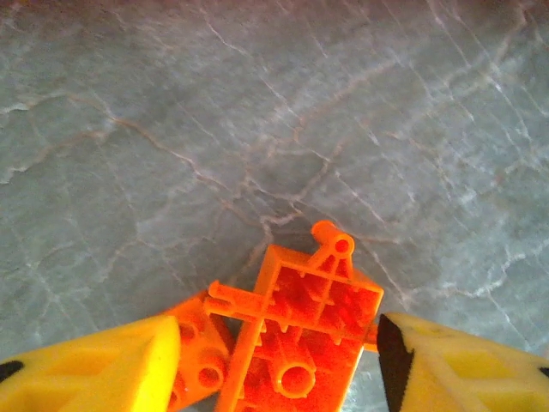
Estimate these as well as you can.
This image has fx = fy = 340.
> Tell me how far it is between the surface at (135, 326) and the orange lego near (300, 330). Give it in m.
0.045
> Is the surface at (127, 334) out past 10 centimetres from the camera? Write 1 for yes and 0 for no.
0
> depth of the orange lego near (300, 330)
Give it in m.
0.098
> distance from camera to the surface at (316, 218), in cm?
11.5
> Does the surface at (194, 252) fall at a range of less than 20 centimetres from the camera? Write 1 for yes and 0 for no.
1
